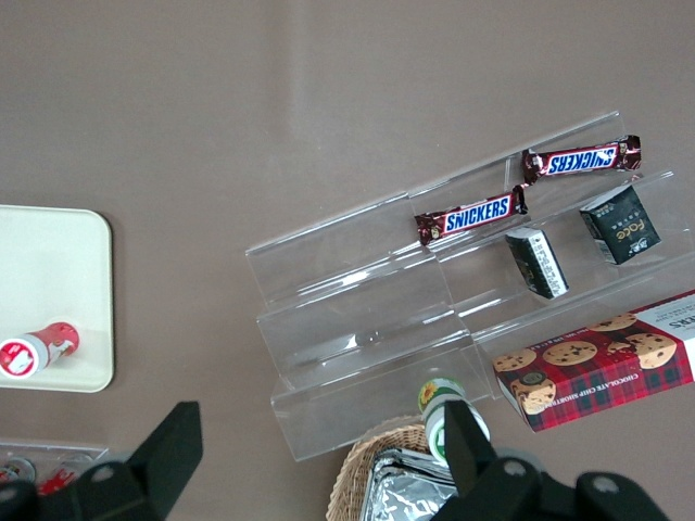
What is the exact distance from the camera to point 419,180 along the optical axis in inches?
22.14

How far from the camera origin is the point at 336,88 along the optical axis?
0.550m

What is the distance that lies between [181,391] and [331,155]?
38.8cm

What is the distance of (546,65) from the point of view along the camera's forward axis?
1.795 ft

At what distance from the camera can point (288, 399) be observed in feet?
1.595

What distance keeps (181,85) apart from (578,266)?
0.564m

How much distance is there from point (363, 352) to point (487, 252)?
0.691 feet

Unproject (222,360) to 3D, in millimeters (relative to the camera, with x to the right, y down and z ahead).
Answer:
(-183, 144, 597)

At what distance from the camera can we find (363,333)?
575 millimetres

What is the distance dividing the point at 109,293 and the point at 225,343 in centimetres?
16.8

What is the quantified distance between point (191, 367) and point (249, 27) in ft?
1.488

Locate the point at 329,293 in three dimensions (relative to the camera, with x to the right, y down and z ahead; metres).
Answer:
(-0.032, 0.048, 0.567)

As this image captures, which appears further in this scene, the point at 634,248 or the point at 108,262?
the point at 108,262

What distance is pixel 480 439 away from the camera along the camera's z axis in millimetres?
116

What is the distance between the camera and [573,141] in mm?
552

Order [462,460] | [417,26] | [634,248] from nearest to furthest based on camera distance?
[462,460]
[634,248]
[417,26]

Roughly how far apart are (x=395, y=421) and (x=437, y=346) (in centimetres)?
12.2

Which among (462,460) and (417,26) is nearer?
(462,460)

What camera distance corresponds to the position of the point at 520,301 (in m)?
0.571

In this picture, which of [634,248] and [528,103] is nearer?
[634,248]

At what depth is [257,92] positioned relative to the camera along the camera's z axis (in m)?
0.552

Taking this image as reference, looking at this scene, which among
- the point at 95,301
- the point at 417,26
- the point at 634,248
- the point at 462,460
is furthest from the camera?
the point at 95,301

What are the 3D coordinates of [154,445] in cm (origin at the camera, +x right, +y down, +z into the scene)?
(-5.3, 5.0, 11.5)
